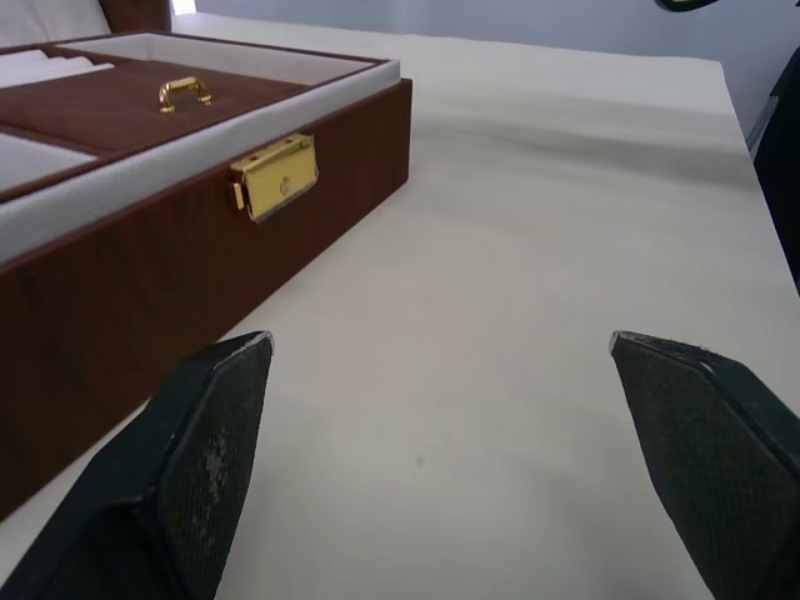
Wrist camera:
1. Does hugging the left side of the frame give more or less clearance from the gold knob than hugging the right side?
less
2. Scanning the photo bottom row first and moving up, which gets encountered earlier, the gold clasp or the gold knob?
the gold clasp
